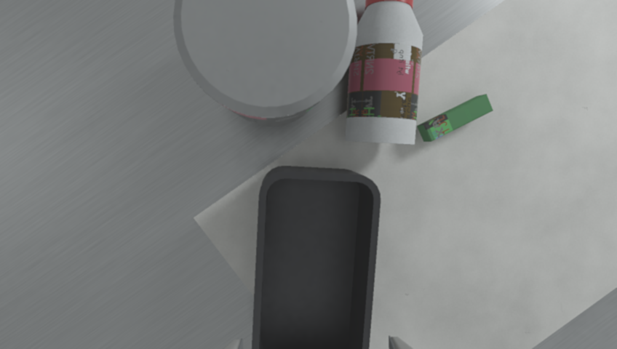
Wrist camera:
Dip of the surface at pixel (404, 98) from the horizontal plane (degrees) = 19
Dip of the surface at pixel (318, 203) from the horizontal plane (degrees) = 0
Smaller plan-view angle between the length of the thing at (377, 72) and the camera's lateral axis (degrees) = 87
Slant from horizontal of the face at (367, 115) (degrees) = 38
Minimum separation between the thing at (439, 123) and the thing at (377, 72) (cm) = 1.2
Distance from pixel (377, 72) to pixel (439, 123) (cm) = 6.7
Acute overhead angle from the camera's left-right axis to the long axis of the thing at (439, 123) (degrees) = 26
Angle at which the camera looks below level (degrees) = 82
